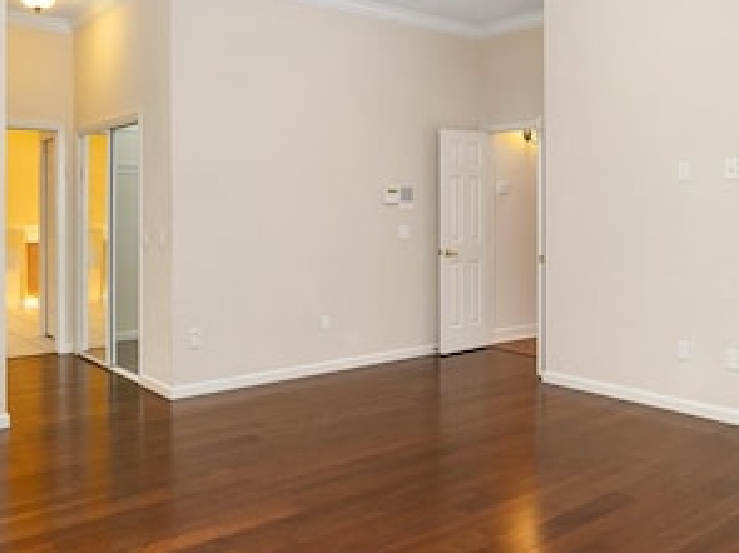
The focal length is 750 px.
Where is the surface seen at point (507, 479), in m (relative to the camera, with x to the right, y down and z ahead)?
(0.71, 1.02, 3.88)

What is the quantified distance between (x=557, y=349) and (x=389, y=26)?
317 centimetres

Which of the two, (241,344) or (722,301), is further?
(241,344)

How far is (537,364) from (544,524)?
313 centimetres

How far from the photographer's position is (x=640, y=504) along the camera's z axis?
3.51m

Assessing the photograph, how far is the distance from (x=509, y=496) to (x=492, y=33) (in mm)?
4978

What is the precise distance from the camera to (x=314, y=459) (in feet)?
14.0

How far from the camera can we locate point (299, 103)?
19.8 ft

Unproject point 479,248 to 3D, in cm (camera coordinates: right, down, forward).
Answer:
(107, -28, 714)

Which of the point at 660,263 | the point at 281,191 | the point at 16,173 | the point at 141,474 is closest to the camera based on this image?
the point at 141,474

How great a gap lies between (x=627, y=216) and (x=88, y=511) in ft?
12.4

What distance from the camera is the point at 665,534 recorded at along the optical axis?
3203 millimetres

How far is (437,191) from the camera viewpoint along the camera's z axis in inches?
274

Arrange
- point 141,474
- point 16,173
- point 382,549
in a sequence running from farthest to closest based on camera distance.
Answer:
point 16,173 > point 141,474 > point 382,549

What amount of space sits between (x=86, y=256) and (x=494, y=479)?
476 cm

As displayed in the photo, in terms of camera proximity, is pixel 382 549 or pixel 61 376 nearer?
pixel 382 549

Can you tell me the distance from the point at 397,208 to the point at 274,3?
205 centimetres

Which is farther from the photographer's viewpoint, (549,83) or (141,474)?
(549,83)

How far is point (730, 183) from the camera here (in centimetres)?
456

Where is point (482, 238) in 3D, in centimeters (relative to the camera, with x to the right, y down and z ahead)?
(110, -38, 716)

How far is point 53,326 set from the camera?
303 inches

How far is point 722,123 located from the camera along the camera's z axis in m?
4.57

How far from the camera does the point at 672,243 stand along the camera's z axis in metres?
4.92
